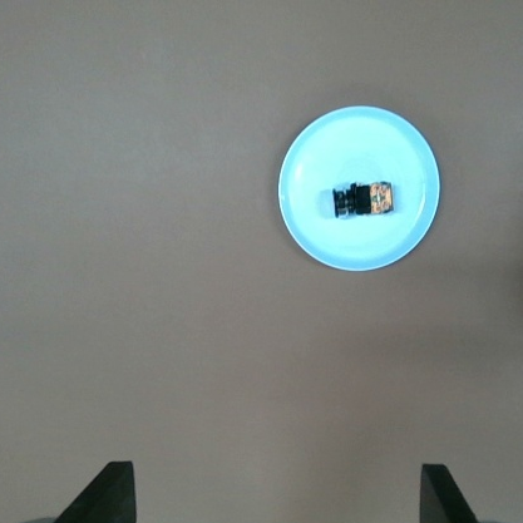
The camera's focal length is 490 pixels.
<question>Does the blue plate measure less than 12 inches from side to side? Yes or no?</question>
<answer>Yes.</answer>
